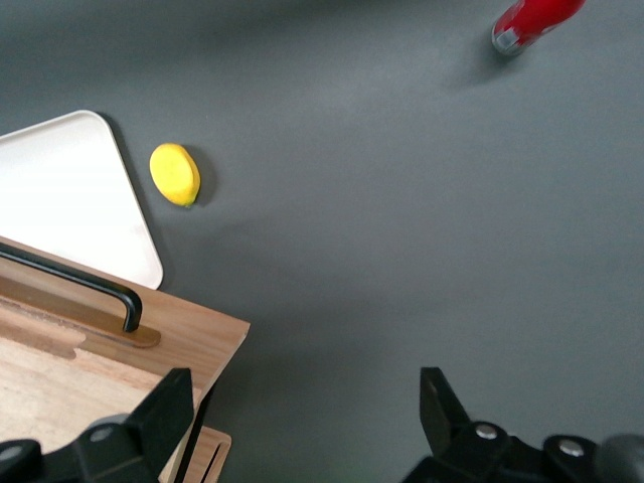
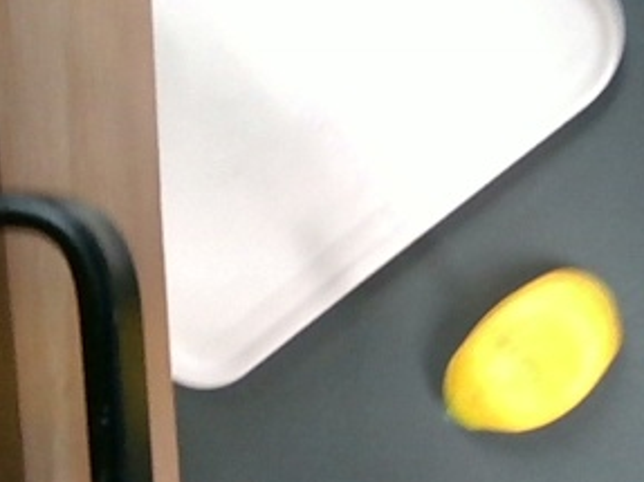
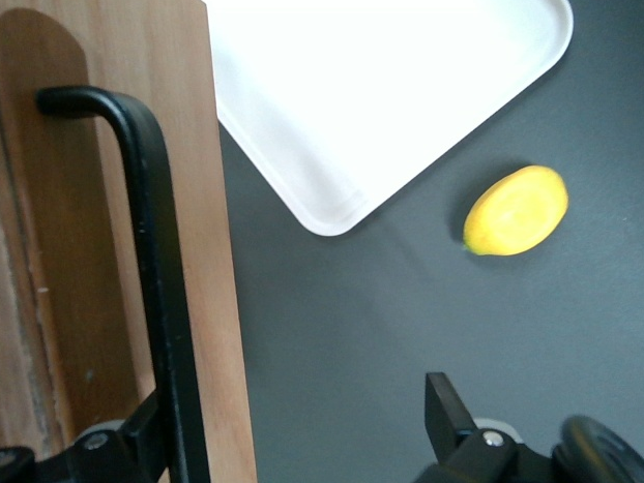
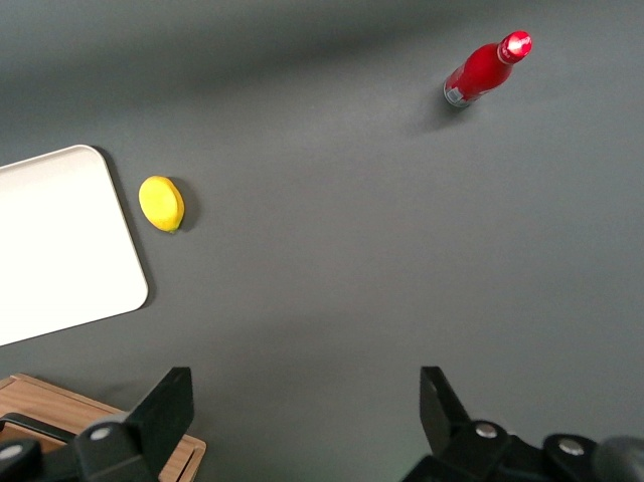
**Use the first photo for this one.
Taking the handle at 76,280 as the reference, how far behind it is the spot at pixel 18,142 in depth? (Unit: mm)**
255 mm.

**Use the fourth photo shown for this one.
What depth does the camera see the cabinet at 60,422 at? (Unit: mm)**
582 mm.

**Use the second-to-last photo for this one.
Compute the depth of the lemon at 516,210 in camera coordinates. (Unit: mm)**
299 mm.

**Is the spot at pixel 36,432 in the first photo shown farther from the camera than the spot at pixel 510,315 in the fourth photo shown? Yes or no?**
No.

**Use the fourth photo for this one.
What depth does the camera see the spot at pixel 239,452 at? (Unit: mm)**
665 mm.

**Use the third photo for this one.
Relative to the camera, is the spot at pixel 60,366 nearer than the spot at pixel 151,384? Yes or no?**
Yes.

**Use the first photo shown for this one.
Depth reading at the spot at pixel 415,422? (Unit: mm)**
605 mm.

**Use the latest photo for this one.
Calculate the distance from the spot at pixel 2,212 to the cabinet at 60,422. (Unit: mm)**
340 mm.

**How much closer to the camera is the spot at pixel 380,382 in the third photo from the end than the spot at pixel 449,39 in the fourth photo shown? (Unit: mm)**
164 mm.

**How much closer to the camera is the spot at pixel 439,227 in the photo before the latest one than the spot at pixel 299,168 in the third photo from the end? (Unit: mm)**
62 mm.

